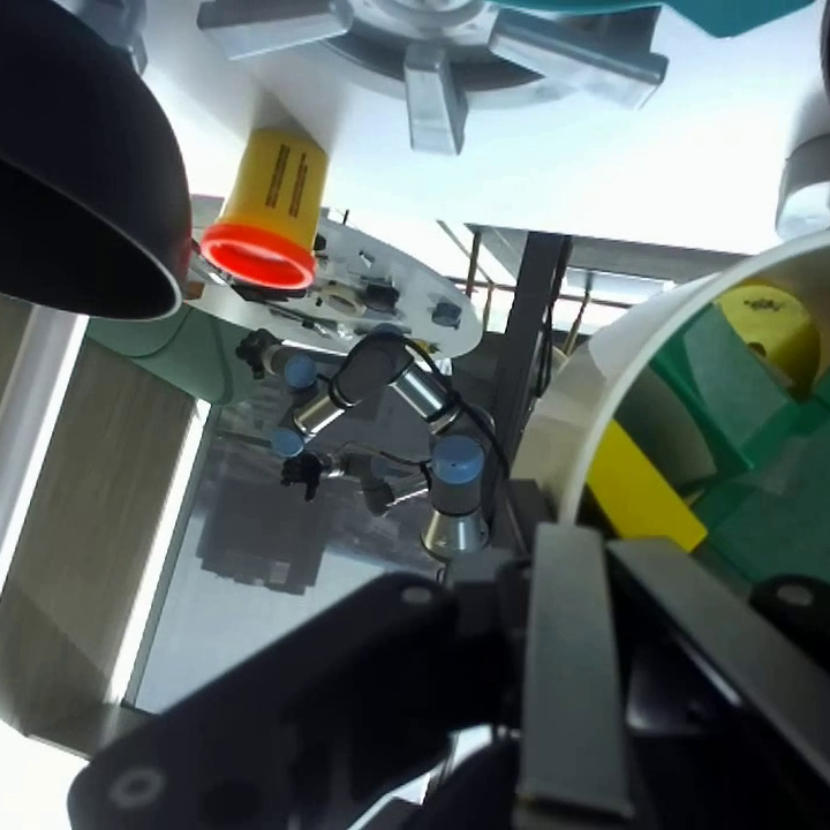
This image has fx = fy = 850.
Input: i wonder if the red-and-yellow container near (x=259, y=238) is wider than 5.7 cm
Format: JSON
Output: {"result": false}
Input: I'd like the real length of the red-and-yellow container near (x=259, y=238), please. [centimeters] Format: JSON
Output: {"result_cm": 6.9}
Input: Camera-to-red-and-yellow container near (x=259, y=238) range, in centimeters? Format: JSON
Output: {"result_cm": 35.6}
